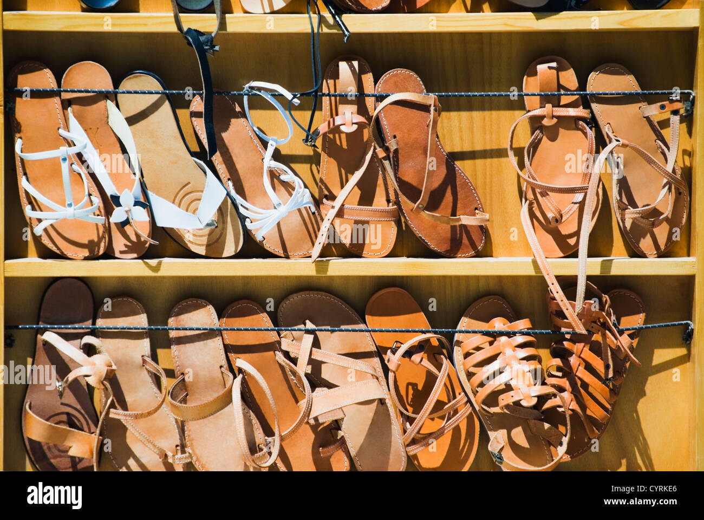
<question>larger object among the leather footbed near (105, 147) and the wooden shelf near (362, 19)?</question>
<answer>wooden shelf</answer>
<question>Let me know the depth of the leather footbed near (105, 147). Answer in cm.</question>
<answer>82.9</answer>
<question>how long is the strappy sandal near (553, 184)
Answer in cm.</question>
<answer>34.5</answer>
<question>the strappy sandal near (553, 184) how wide
Answer in cm.</question>
<answer>9.9</answer>
<question>Estimate the camera's range to the wooden shelf near (362, 19). Answer in cm.</question>
<answer>80.7</answer>
